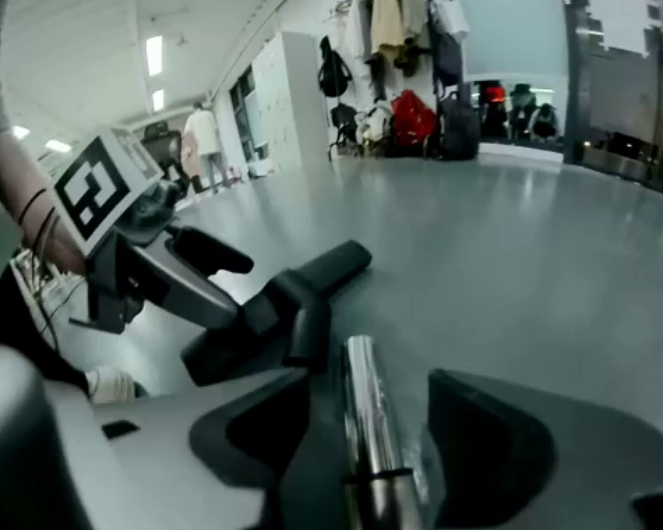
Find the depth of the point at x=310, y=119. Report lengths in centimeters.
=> 224.1
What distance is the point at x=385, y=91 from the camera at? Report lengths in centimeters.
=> 152.6
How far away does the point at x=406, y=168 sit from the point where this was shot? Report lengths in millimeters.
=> 1066
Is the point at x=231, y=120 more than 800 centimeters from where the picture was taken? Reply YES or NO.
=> NO.
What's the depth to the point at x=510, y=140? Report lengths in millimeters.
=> 1247
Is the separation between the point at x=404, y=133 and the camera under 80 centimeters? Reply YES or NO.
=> NO.
